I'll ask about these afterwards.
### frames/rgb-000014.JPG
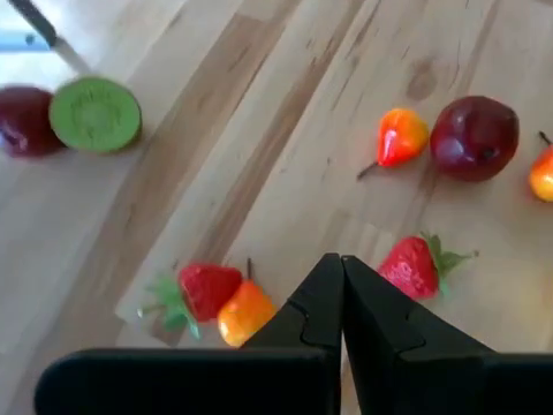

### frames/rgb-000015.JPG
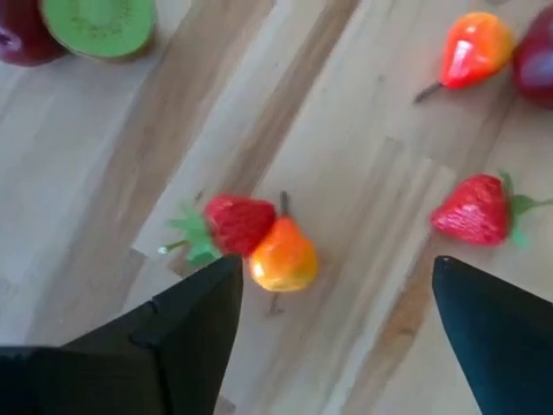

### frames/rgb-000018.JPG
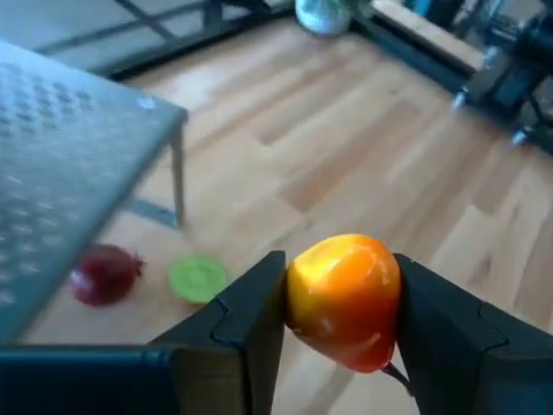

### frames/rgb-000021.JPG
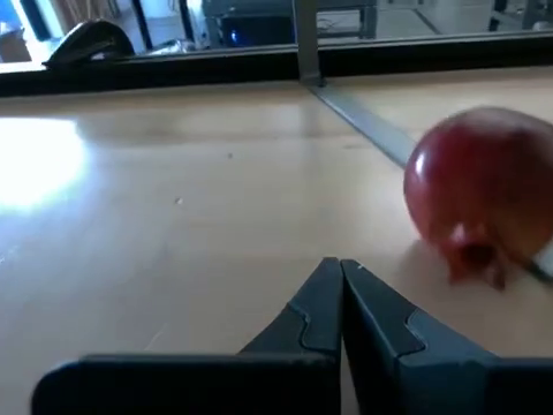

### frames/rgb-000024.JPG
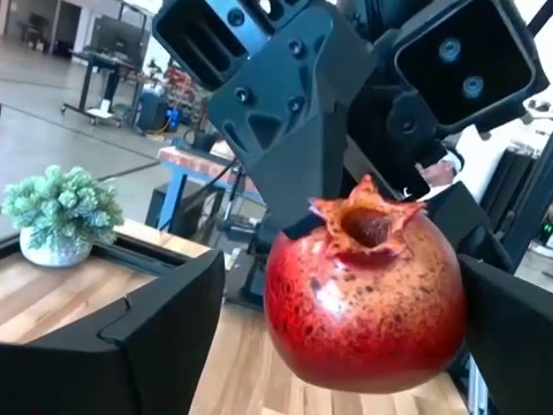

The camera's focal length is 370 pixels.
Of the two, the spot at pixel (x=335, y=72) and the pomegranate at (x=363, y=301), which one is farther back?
The spot at pixel (x=335, y=72) lies farther out.
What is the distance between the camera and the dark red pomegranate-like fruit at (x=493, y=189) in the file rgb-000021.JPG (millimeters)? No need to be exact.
About 118 mm from the camera.
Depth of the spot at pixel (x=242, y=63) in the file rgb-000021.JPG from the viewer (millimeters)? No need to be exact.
Somewhere near 303 mm.
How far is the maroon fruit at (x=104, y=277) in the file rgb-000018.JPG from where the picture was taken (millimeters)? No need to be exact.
Roughly 282 mm from the viewpoint.
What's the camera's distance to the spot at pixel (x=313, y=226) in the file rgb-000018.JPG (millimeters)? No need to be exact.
389 mm, roughly.
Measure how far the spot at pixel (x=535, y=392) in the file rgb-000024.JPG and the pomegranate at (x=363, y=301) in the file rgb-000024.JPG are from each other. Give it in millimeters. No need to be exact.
Around 37 mm.
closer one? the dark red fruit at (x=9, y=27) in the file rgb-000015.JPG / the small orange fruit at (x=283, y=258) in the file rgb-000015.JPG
The small orange fruit, I think.
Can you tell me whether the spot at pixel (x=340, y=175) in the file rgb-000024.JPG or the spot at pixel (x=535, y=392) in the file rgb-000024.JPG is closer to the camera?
Looks like the spot at pixel (x=535, y=392) in the file rgb-000024.JPG.
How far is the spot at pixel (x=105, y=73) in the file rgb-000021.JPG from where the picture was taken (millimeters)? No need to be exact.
About 319 mm.
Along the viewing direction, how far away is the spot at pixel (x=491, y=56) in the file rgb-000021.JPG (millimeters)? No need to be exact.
About 276 mm from the camera.
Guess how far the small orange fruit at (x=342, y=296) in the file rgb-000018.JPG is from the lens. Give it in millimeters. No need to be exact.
The small orange fruit at (x=342, y=296) in the file rgb-000018.JPG sits about 80 mm away.
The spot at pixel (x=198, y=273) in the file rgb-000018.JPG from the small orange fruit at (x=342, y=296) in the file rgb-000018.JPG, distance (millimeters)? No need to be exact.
Around 239 mm, point to point.
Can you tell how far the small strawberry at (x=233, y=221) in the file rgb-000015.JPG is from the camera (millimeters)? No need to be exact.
Roughly 168 mm from the viewpoint.
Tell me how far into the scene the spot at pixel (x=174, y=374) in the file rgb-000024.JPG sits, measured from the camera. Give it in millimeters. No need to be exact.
The spot at pixel (x=174, y=374) in the file rgb-000024.JPG sits about 76 mm away.
